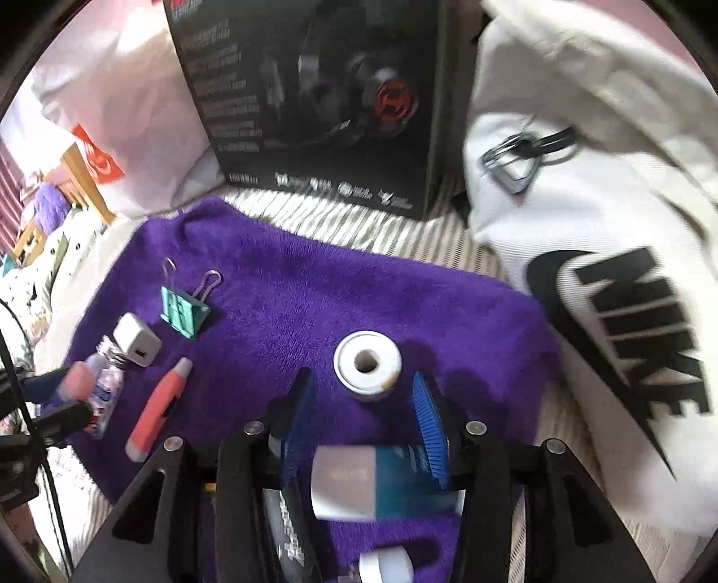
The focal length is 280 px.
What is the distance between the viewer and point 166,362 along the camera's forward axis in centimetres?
15.7

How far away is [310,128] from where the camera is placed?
166 mm

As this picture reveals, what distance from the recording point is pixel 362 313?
0.163m

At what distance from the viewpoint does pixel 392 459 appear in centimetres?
10.0

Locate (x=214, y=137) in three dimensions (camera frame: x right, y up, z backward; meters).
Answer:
(-0.140, 0.156, -0.195)

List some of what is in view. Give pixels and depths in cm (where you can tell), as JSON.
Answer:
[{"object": "white-and-blue tube", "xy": [382, 487], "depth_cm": 9.1}, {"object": "towel", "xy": [292, 292], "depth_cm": 17.3}, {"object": "white tape roll", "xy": [367, 364], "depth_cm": 12.9}, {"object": "Nike bag", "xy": [606, 269]}]

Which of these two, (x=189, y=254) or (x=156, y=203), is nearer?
(x=189, y=254)

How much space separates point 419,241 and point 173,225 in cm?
19.8

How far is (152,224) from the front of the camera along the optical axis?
18.8 centimetres

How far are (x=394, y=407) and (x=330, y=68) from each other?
0.201 metres

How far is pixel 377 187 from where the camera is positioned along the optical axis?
0.196m

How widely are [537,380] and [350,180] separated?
0.608ft

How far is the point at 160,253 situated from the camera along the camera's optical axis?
19.0cm

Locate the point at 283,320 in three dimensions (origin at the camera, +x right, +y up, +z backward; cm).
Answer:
(-5.0, -1.0, -16.7)

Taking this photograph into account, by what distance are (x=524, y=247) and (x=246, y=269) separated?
17.6 centimetres

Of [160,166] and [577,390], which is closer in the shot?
[577,390]

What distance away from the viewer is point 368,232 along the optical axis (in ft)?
0.686

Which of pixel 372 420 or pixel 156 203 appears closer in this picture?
pixel 372 420
